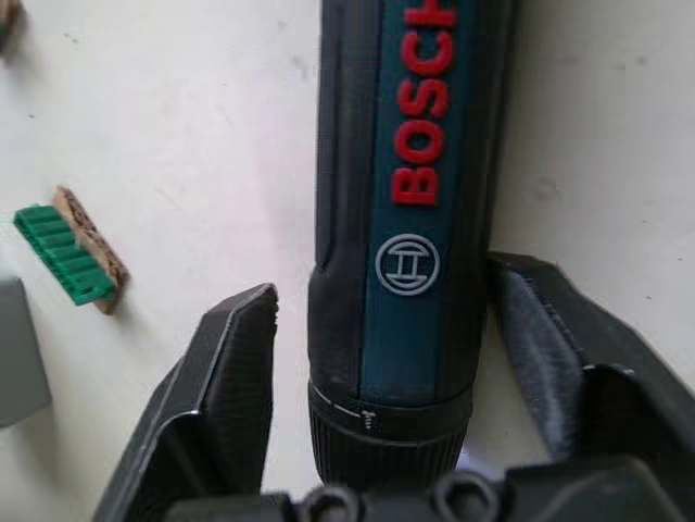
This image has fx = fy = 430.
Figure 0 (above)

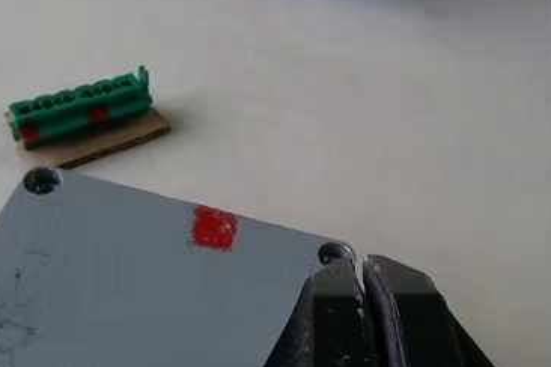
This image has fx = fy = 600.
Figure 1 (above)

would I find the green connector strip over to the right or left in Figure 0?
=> Left
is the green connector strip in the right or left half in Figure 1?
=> Left
